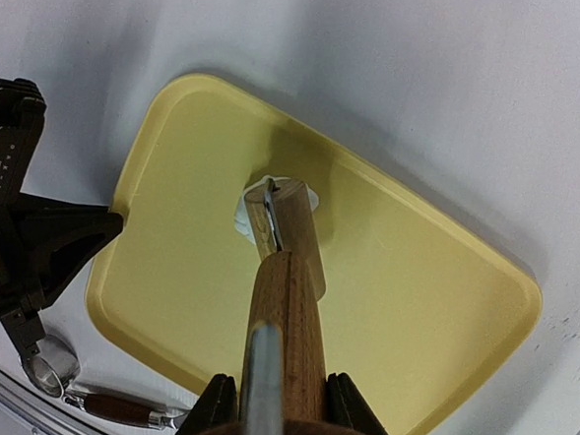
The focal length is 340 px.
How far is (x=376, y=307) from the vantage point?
219mm

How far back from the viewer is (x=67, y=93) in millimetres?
204

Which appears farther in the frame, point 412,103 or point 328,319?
point 328,319

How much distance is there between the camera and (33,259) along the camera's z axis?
0.143 metres

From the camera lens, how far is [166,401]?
272 millimetres

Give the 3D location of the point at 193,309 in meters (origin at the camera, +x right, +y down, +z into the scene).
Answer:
(-0.070, 0.067, 0.235)

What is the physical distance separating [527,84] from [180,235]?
25.1cm

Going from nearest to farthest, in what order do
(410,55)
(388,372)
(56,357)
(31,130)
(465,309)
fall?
(31,130), (410,55), (465,309), (388,372), (56,357)

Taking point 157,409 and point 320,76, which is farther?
point 157,409

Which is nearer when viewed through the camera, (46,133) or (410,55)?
(410,55)

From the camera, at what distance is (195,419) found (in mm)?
67

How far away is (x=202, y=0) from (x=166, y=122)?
0.083 meters

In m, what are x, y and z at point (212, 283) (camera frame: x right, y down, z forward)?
(-0.054, 0.046, 0.228)

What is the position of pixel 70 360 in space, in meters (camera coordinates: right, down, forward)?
(-0.216, 0.142, 0.267)

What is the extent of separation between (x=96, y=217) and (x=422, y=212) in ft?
0.671

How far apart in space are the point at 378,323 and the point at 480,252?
85mm

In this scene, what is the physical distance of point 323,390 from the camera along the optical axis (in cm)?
8.2

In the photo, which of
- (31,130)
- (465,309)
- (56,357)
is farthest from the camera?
(56,357)

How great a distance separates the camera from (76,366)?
0.892 feet

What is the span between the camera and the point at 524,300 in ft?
0.676

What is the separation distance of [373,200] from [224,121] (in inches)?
4.02

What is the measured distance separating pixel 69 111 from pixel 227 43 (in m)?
0.131

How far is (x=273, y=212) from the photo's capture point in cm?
13.8
